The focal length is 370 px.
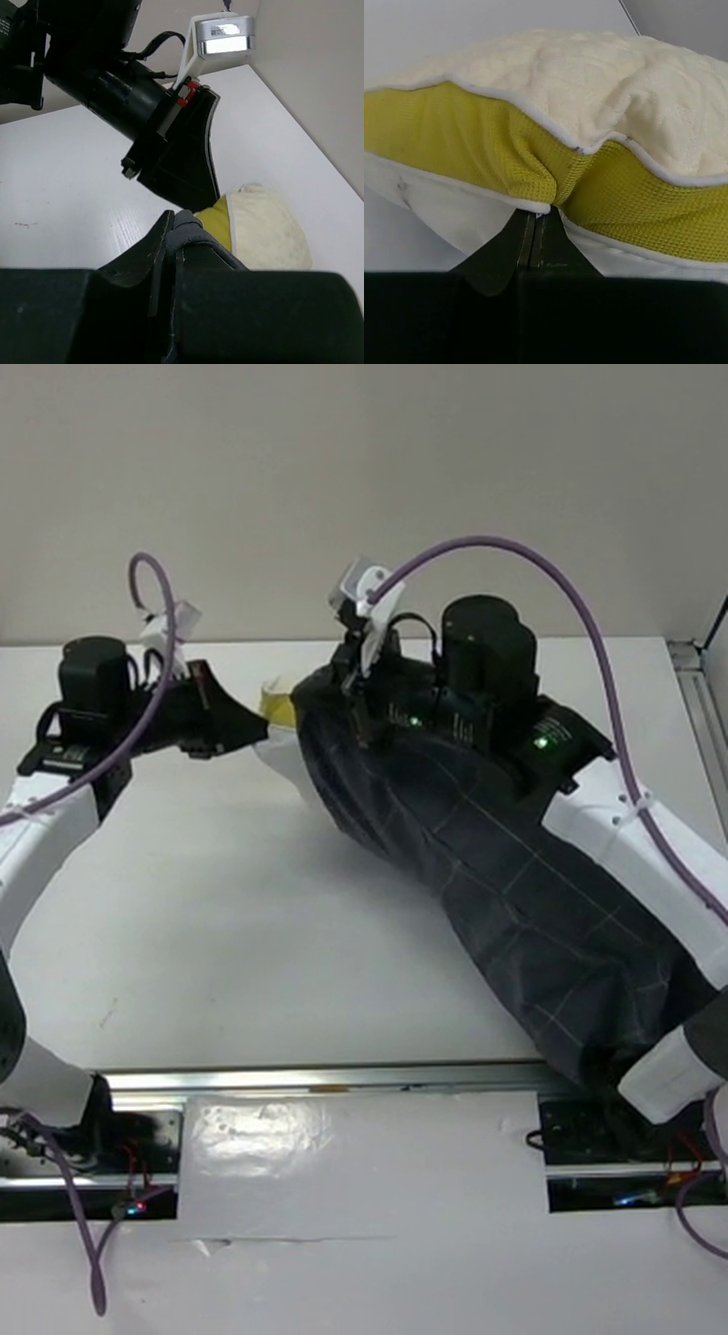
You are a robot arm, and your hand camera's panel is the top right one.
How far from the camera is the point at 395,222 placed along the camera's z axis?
1.135 feet

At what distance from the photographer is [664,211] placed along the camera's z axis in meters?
0.13

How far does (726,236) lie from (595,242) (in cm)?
4.7

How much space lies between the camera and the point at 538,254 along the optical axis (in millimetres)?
91

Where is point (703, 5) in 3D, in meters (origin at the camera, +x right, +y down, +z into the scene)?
(0.294, -0.331, 0.664)

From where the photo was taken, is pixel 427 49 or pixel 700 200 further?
pixel 427 49

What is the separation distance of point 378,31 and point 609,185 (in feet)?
1.14

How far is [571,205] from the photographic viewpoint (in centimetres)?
14.0

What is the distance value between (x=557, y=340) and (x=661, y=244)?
10.9 centimetres

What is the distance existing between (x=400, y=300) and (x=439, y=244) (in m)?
0.35

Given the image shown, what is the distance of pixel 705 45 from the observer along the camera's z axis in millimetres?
697

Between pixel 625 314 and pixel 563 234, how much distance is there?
7.7cm

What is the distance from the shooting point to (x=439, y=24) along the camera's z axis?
0.42 m

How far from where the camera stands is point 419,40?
1.308 ft

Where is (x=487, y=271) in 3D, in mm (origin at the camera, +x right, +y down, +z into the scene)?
(-13, 19, 80)

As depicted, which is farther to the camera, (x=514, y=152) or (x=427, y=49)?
(x=427, y=49)

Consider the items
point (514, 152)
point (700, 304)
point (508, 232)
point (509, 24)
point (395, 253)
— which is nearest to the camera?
point (700, 304)

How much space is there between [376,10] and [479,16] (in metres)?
0.13

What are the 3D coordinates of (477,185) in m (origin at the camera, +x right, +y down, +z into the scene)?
(-0.028, 0.001, 0.151)

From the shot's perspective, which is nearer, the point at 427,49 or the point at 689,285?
the point at 689,285

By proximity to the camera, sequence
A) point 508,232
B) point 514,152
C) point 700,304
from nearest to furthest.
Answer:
point 700,304, point 508,232, point 514,152

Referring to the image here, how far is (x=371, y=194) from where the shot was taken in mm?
337

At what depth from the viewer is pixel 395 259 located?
13.37 inches
